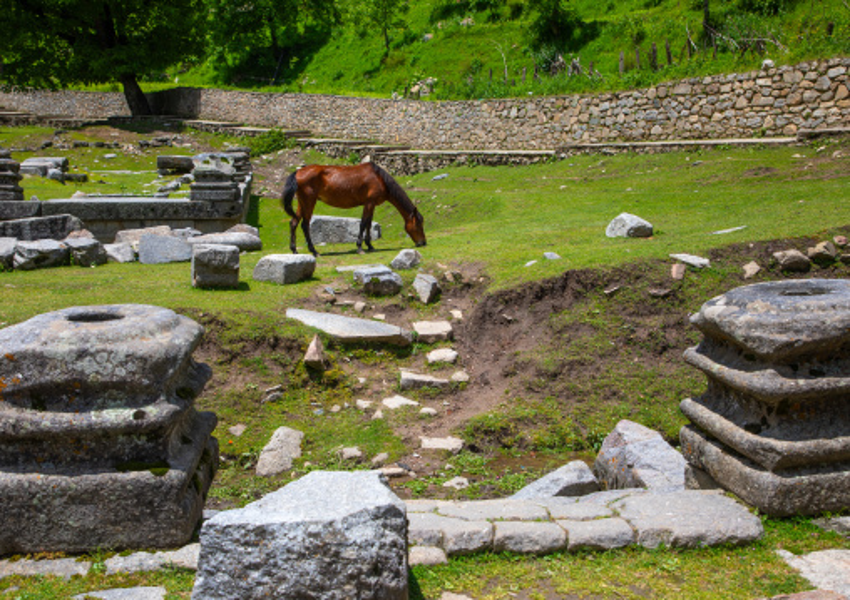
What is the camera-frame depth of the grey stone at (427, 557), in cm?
337.5
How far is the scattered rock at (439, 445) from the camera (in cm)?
615.6
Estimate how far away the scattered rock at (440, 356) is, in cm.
762.9
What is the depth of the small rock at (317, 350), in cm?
703.5
